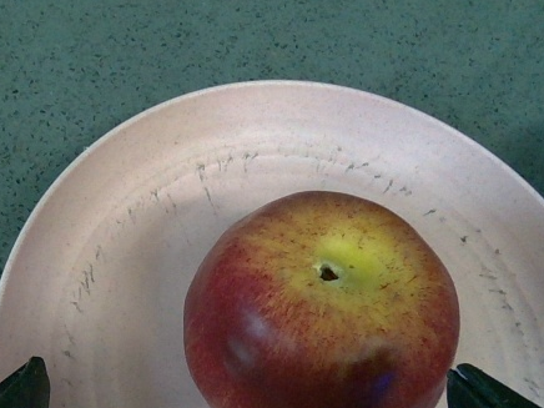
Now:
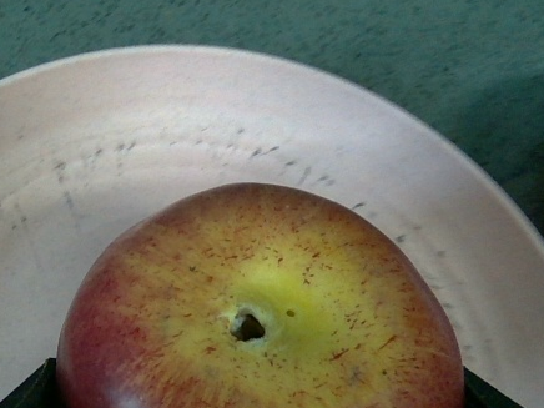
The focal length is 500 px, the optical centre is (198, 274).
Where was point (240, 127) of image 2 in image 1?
[339, 146]
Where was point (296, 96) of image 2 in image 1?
[385, 125]
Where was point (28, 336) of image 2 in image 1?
[181, 292]
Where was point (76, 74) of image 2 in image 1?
[219, 98]
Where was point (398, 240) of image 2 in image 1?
[463, 240]
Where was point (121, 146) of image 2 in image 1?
[247, 155]
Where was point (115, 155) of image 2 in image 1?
[242, 162]
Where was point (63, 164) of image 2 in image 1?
[203, 166]
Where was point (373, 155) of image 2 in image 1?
[444, 173]
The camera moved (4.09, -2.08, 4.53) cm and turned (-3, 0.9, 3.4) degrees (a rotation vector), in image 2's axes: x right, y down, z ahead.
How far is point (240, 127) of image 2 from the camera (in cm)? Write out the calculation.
Match in image 1: (339, 146)
Lens distortion: small
With the camera's turn undone = (339, 146) rotated by (3, -0.9, -3.4) degrees = (324, 110)
Parallax in x = 324 - 240 = 84 px
Pixels from centre = 324 - 198 = 126 px
Depth = (focal length * move right - pixels from centre * move ahead) / parallax = (500 * 4.09 - 126 * 4.53) / 84 = (2045 - 570.78) / 84 = 1474.22 / 84 = 17.6 cm
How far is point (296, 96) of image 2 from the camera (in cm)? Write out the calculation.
Match in image 1: (385, 125)
Lens distortion: small
With the camera's turn undone = (385, 125) rotated by (3, -0.9, -3.4) degrees = (369, 86)
Parallax in x = 369 - 296 = 73 px
Pixels from centre = 369 - 198 = 171 px
Depth = (focal length * move right - pixels from centre * move ahead) / parallax = (500 * 4.09 - 171 * 4.53) / 73 = (2045 - 774.63) / 73 = 1270.37 / 73 = 17.4 cm
